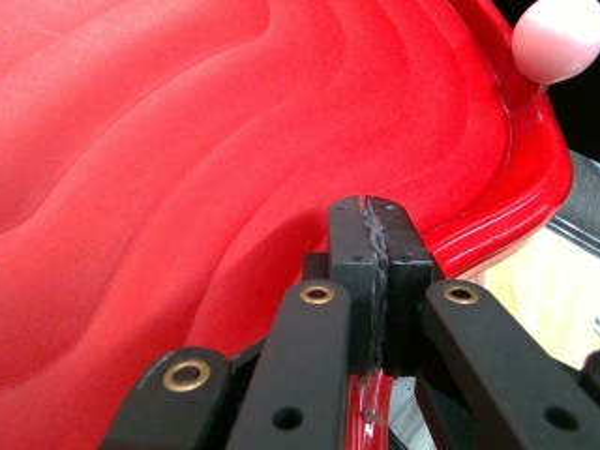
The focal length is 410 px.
**Question:** Between the spot at 426,25 and the spot at 426,359, which is at greater depth?
1) the spot at 426,359
2) the spot at 426,25
**Answer:** 2

**Question:** Estimate the camera's range to the spot at 533,72.
1) 31 cm
2) 4 cm
3) 8 cm
4) 16 cm
**Answer:** 4

**Question:** Tell which is farther away: the spot at 392,257 or the spot at 559,62.
1) the spot at 559,62
2) the spot at 392,257
**Answer:** 1

**Question:** Which lies at the greater depth: the spot at 398,353 or the spot at 578,360?
1) the spot at 398,353
2) the spot at 578,360
**Answer:** 2

